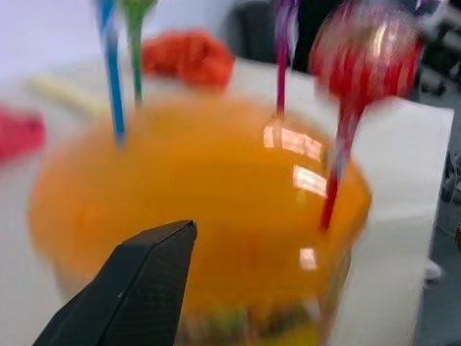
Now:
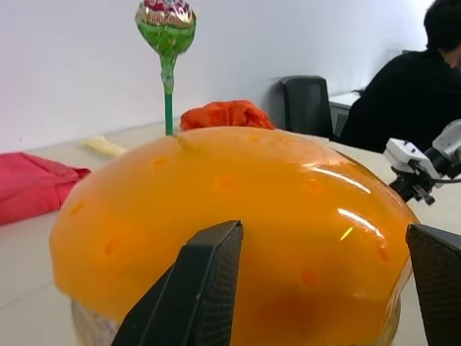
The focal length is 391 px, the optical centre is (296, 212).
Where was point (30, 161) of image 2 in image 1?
out of view
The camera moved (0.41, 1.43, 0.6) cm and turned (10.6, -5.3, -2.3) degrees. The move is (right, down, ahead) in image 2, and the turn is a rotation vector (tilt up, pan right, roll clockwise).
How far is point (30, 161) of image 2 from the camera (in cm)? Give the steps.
Match in image 1: out of view, so can't triangulate
Depth ≈ 60.8 cm
